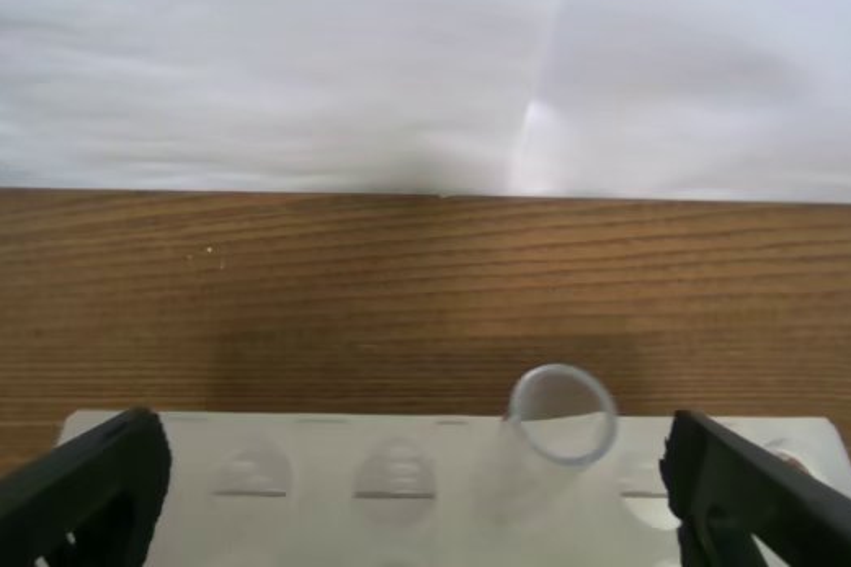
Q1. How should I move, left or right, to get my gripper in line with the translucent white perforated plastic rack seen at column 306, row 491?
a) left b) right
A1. a) left

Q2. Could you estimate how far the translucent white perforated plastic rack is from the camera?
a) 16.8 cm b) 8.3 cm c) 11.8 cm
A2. c) 11.8 cm

